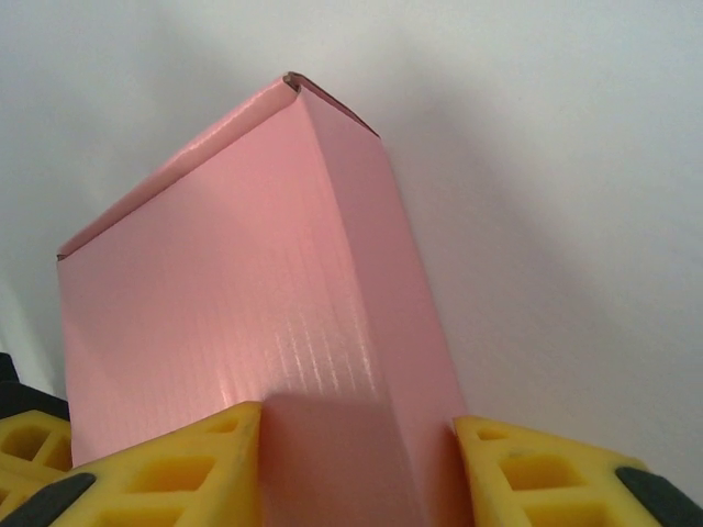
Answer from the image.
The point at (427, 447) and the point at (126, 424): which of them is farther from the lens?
The point at (126, 424)
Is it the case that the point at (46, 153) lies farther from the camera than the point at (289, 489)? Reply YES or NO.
YES
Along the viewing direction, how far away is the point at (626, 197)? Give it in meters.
0.092 metres
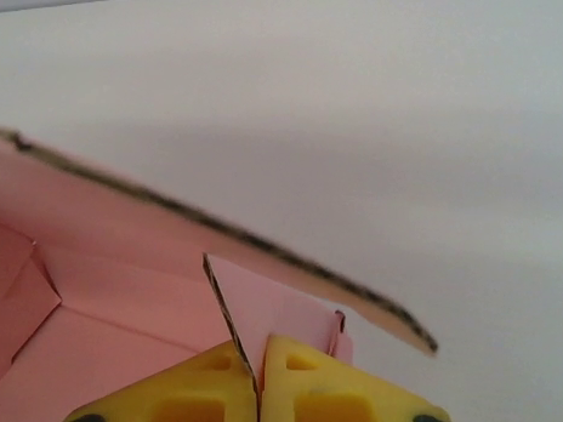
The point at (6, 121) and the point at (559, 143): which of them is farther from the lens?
The point at (6, 121)
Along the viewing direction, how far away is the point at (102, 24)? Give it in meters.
0.406 metres
